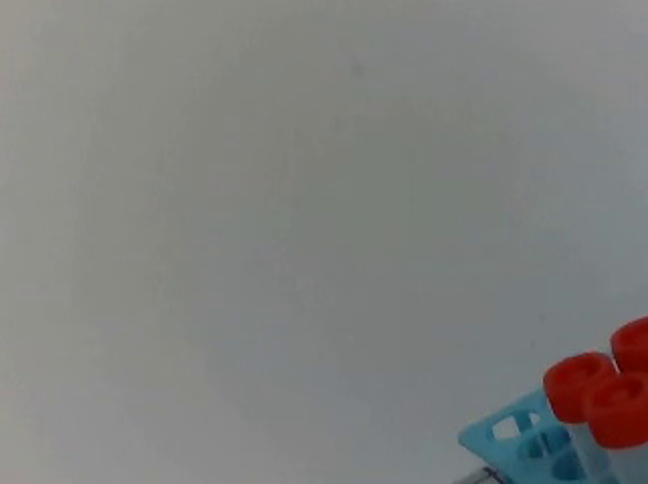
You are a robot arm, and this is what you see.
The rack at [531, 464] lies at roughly 0.561 meters from the camera.
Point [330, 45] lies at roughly 0.607 meters from the camera.
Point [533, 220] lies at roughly 0.658 meters from the camera.
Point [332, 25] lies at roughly 0.605 meters from the camera.
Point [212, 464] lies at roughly 0.633 meters from the camera.
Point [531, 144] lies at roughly 0.648 meters from the camera.
